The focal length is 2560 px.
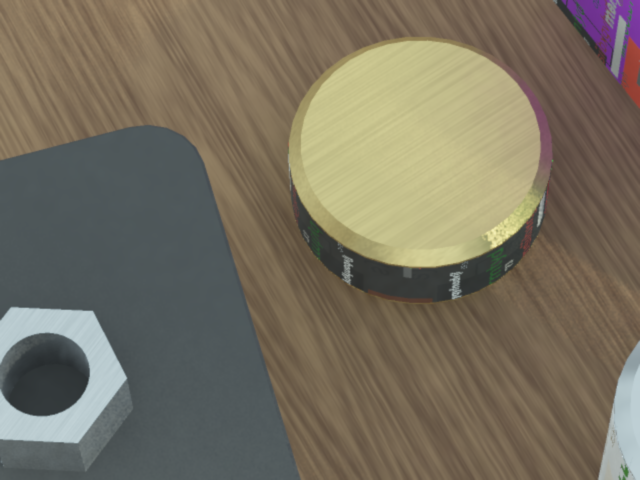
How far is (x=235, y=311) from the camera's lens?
71.4 centimetres

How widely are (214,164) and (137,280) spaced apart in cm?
14.7

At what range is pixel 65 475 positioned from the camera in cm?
69.2

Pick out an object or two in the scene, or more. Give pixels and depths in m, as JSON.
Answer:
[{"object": "nut", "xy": [78, 423], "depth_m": 0.677}]

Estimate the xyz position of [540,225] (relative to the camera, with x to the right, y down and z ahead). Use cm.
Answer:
(7.2, -0.5, 83.8)

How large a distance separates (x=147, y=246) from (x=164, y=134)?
0.036m

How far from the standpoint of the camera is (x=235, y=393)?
70.2 cm

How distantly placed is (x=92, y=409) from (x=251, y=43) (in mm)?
235

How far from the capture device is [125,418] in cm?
69.9

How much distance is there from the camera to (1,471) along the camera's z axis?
69.3 cm

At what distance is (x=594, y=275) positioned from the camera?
83.8 centimetres

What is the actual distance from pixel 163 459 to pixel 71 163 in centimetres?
9.6

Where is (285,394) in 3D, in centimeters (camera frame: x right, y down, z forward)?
(-1.1, 4.9, 82.1)

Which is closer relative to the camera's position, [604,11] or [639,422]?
[639,422]

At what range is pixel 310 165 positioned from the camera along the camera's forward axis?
819 millimetres

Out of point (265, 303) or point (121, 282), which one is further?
point (265, 303)

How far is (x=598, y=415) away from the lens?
816mm

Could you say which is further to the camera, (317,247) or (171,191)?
(317,247)
